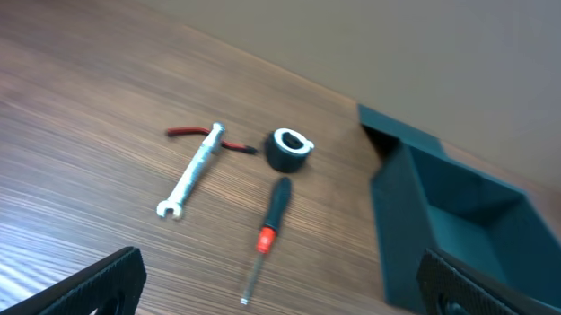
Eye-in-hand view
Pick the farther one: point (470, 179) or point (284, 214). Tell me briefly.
Point (470, 179) is farther.
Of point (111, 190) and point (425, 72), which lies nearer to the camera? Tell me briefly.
It's point (111, 190).
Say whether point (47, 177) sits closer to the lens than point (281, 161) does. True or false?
true
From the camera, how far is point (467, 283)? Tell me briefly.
Depth: 2.8 inches.
